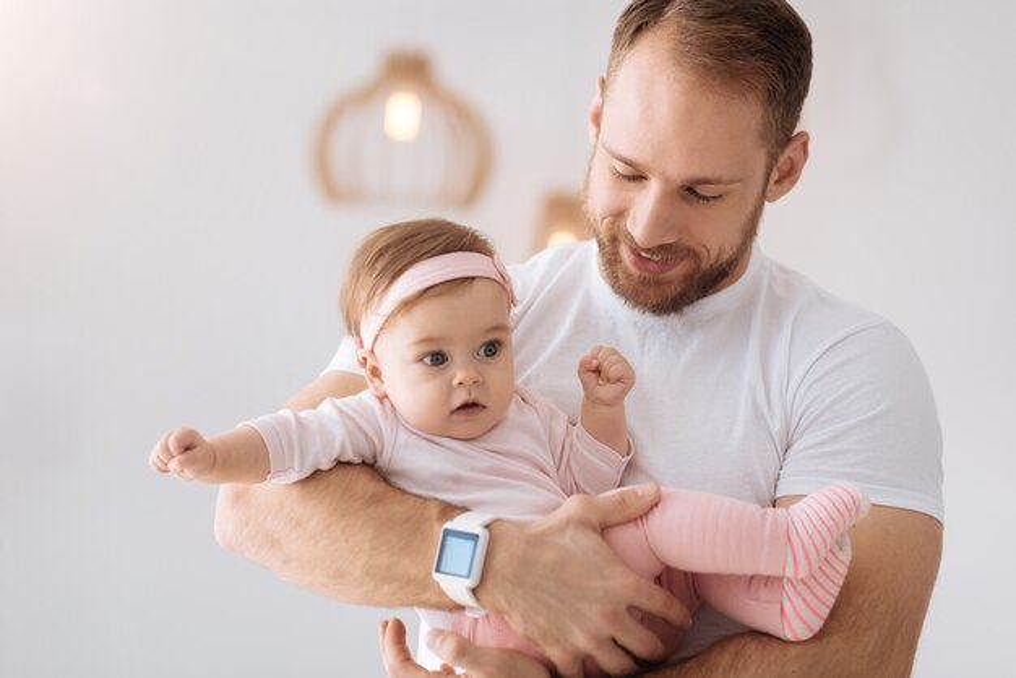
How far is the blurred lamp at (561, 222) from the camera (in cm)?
356.0
